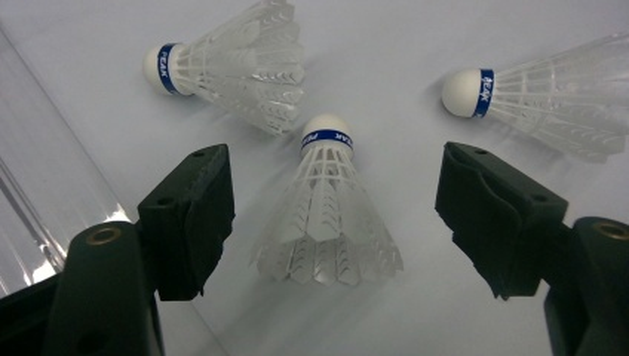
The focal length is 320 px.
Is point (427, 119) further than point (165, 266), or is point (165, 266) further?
point (427, 119)

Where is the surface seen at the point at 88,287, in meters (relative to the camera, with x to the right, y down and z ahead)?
(-0.039, 0.019, 0.055)

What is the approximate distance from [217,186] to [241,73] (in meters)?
0.061

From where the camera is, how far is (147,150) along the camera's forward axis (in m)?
0.172

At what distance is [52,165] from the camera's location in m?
0.163

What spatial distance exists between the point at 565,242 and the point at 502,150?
13.2 cm

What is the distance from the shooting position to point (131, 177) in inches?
6.60

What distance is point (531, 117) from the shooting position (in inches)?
6.35

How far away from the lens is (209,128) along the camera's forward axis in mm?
178

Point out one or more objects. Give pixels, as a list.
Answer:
- shuttlecock (324, 211)

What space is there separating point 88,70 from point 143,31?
38 millimetres

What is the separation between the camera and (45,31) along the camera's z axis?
186 mm

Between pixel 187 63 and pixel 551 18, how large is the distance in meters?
0.234

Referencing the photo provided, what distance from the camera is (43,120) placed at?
0.166m

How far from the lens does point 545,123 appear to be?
0.159m

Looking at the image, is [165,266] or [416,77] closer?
[165,266]

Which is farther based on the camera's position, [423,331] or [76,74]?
[76,74]

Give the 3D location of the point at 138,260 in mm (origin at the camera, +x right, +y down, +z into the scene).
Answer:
(-34, 16, 62)
